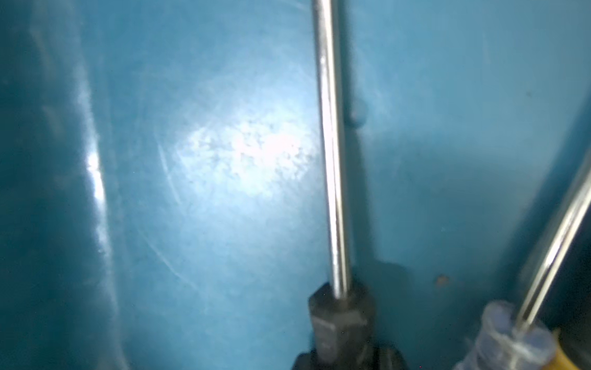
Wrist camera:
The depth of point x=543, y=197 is 3 inches.
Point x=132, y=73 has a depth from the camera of 4 inches.
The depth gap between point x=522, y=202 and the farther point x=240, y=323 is 1 inch.
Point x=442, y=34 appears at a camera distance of 3 inches.
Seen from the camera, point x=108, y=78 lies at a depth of 4 inches.
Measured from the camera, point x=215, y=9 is 3 inches away.
